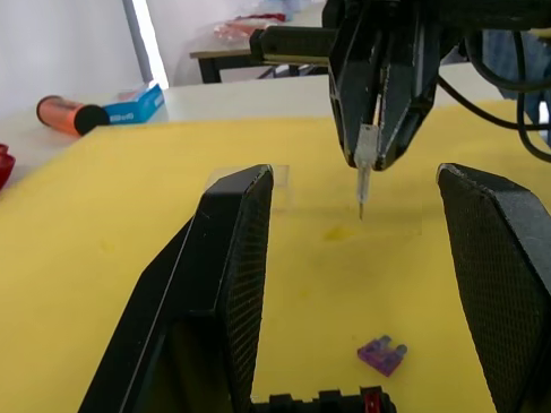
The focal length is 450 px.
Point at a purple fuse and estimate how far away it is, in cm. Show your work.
Pixel: (385, 359)
Edge pixels: (369, 343), (399, 363)
Apparent size = √((399 − 369)² + (363 − 343)²) = 36 px
Physical size ≈ 1.6 cm
Depth = focal length × physical size / apparent size = 450 × 1.6 / 36 = 20.0 cm
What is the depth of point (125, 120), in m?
0.637
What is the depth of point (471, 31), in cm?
16.8
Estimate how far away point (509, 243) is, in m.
0.066
